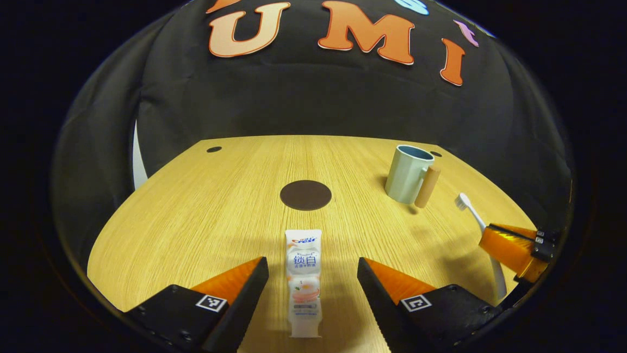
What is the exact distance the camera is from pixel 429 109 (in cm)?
61.3

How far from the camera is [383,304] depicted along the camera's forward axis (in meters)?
0.074

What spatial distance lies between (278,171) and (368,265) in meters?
0.348

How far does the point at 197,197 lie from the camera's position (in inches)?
12.59

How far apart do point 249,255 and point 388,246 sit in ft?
0.656

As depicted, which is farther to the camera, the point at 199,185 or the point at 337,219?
the point at 199,185

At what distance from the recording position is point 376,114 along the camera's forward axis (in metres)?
0.636

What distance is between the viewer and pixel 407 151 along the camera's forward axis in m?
0.324

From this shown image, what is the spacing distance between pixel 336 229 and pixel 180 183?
41.8 cm

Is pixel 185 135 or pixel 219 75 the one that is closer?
pixel 219 75

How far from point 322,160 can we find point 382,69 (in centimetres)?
48.5

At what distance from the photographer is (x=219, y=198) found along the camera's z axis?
320mm

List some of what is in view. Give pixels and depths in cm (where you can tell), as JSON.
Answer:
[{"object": "toothbrush", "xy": [476, 217]}, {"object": "white toothpaste tube", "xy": [303, 280]}, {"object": "cup", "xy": [409, 173], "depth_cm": 27.6}, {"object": "dark round coaster", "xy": [306, 194], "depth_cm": 33.8}, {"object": "wooden desk", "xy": [209, 220], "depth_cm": 26.0}]

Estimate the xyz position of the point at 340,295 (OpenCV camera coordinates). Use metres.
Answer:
(0.032, 0.156, 0.155)

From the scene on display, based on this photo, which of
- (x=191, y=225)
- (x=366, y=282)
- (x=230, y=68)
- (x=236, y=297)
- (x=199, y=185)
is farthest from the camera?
(x=230, y=68)

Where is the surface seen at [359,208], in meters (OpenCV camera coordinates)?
(0.084, 0.065, 0.306)

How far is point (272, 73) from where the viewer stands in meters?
0.515

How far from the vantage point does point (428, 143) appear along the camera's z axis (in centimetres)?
71.9
